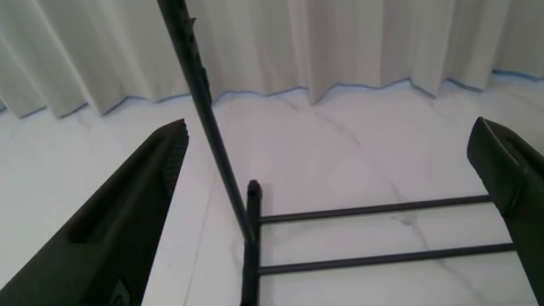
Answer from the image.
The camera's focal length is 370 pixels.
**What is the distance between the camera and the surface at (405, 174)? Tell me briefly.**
Depth: 1.04 m.

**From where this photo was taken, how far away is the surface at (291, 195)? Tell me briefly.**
About 1.04 m.

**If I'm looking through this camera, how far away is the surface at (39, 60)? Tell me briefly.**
Maybe 1.31 m.

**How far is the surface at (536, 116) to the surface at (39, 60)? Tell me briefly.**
Looks like 1.69 m.

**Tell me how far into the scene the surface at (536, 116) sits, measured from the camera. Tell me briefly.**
About 1.13 m from the camera.

